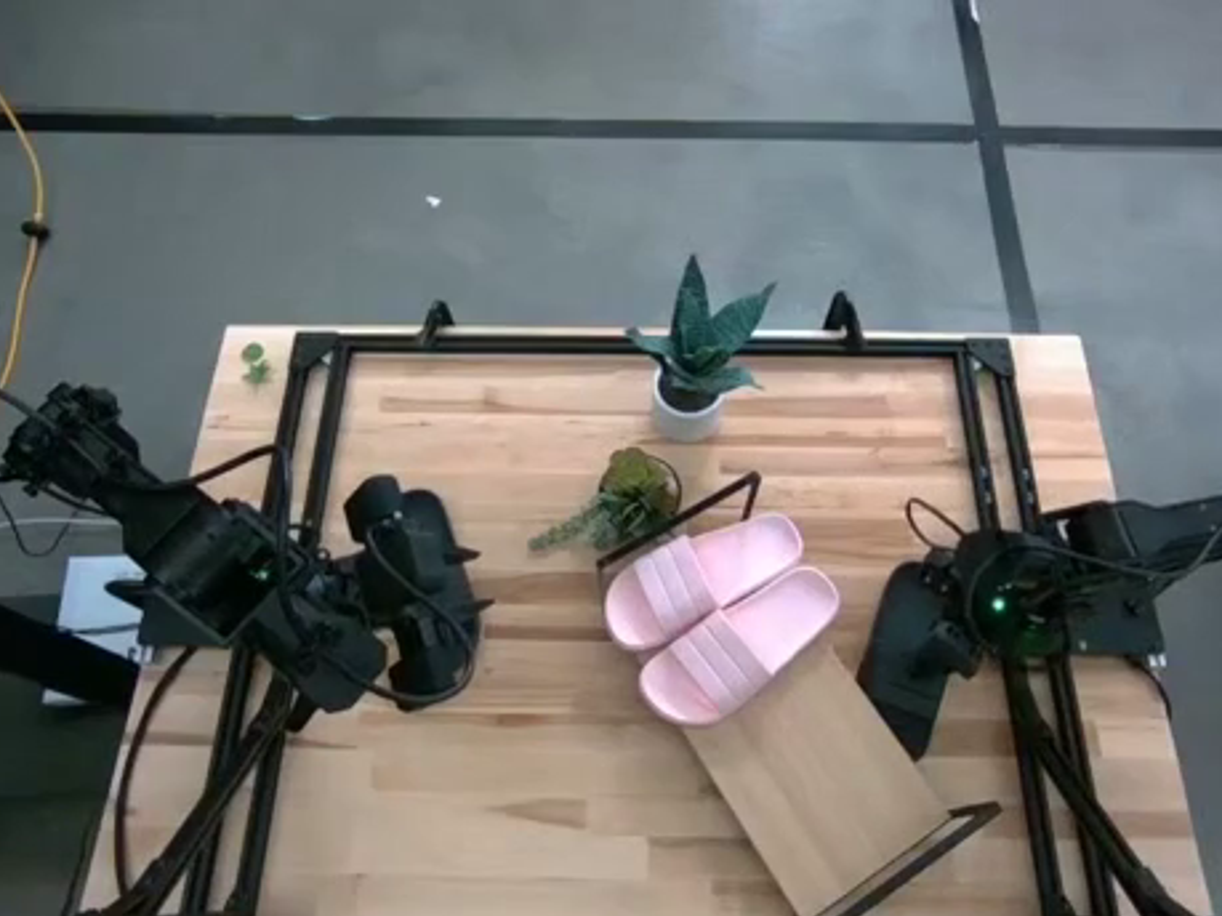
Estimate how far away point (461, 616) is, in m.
0.709
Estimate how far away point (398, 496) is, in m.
0.700
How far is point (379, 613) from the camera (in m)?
0.641
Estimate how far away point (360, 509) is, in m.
0.700
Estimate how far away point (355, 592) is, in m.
0.640
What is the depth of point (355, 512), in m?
0.707
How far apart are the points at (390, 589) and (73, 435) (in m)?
0.259
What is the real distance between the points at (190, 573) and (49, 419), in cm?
19.9
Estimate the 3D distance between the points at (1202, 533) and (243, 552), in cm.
83.4
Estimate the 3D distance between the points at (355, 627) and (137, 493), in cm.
18.8
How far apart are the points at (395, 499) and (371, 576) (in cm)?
8.1
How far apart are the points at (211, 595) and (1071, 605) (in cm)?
82.5
